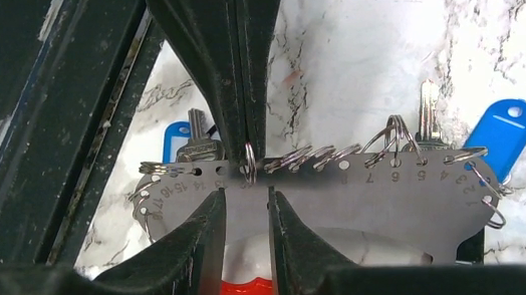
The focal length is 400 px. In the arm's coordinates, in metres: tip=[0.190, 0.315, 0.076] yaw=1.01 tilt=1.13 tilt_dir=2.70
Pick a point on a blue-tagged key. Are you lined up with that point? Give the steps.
Blue-tagged key: at (506, 126)
Where the gripper would land, going straight down: (258, 205)
Offset right in the picture: about 0.109 m
Offset up in the picture: about 0.035 m
Picture right, in the arm's axes = (cos(yaw), sin(yaw)) = (cos(1.01), sin(1.01)) = (0.532, 0.847)
Picture up, in the arm's axes = (-sin(yaw), cos(yaw)) = (-0.847, 0.532)
Move = offset right * picture right + offset up * picture up = 0.109 * (0.532, 0.847) + 0.035 * (-0.847, 0.532) = (0.028, 0.111) m
Target = tip + move = (0.190, 0.315) + (0.028, 0.111) = (0.218, 0.426) m
Distance to move = sqrt(0.028^2 + 0.111^2) = 0.114 m
Lined up (within 0.02 m)? 0.114 >= 0.02, so no
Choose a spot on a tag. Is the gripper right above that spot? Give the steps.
Tag: at (178, 131)
Where the gripper would land, going straight down: (258, 205)
Offset right in the picture: about -0.057 m
Offset up in the picture: about 0.048 m
Picture right, in the arm's axes = (cos(yaw), sin(yaw)) = (cos(1.01), sin(1.01)) = (0.532, 0.847)
Picture up, in the arm's axes = (-sin(yaw), cos(yaw)) = (-0.847, 0.532)
Move = offset right * picture right + offset up * picture up = -0.057 * (0.532, 0.847) + 0.048 * (-0.847, 0.532) = (-0.071, -0.023) m
Target = tip + move = (0.190, 0.315) + (-0.071, -0.023) = (0.119, 0.292) m
Distance to move = sqrt((-0.071)^2 + (-0.023)^2) = 0.075 m
Lined up (within 0.02 m)? 0.075 >= 0.02, so no
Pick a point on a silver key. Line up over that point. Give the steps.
Silver key: at (201, 148)
Where the gripper would land, going straight down: (258, 205)
Offset right in the picture: about -0.026 m
Offset up in the picture: about 0.027 m
Picture right, in the arm's axes = (cos(yaw), sin(yaw)) = (cos(1.01), sin(1.01)) = (0.532, 0.847)
Picture up, in the arm's axes = (-sin(yaw), cos(yaw)) = (-0.847, 0.532)
Move = offset right * picture right + offset up * picture up = -0.026 * (0.532, 0.847) + 0.027 * (-0.847, 0.532) = (-0.037, -0.008) m
Target = tip + move = (0.190, 0.315) + (-0.037, -0.008) = (0.153, 0.307) m
Distance to move = sqrt((-0.037)^2 + (-0.008)^2) = 0.038 m
Lined up before the move (within 0.02 m)? 0.038 >= 0.02, so no
